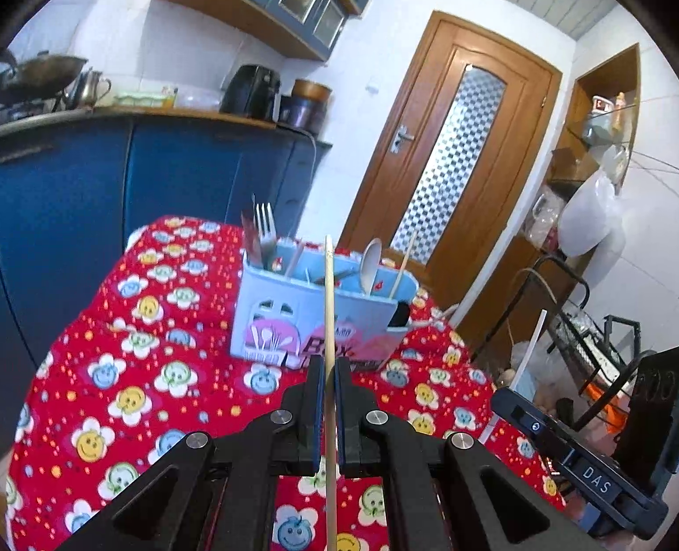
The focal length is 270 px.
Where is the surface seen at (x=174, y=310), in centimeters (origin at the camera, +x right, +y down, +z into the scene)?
(-19.5, 3.9, 27.9)

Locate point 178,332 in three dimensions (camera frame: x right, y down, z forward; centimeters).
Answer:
(-18.2, 6.2, 26.6)

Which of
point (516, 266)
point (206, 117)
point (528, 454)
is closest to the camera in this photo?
point (528, 454)

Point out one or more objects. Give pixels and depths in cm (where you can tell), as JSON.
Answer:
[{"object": "wok", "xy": [34, 77]}, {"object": "thin wooden chopstick", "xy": [329, 308], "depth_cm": 14.2}, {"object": "red flowered tablecloth", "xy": [131, 388], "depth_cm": 17.3}, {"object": "light-blue utensil box", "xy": [294, 317], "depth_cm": 24.1}, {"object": "wire rack", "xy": [594, 344]}, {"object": "wooden door", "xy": [453, 167], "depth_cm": 137.0}]

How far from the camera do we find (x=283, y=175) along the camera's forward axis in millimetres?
1264

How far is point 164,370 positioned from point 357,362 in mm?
208

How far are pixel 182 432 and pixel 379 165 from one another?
5.148ft

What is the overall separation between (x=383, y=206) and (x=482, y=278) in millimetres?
727

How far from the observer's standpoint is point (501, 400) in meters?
0.141

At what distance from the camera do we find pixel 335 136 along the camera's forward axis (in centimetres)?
150.4

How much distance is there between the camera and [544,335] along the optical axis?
0.670m

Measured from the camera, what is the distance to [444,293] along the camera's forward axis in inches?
63.84

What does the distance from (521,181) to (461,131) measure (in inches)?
17.47

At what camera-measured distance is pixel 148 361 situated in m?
0.203

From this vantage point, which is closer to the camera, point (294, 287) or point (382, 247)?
point (294, 287)

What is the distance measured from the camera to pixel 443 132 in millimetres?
1313

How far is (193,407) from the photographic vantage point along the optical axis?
189 mm

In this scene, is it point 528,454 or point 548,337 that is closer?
point 528,454
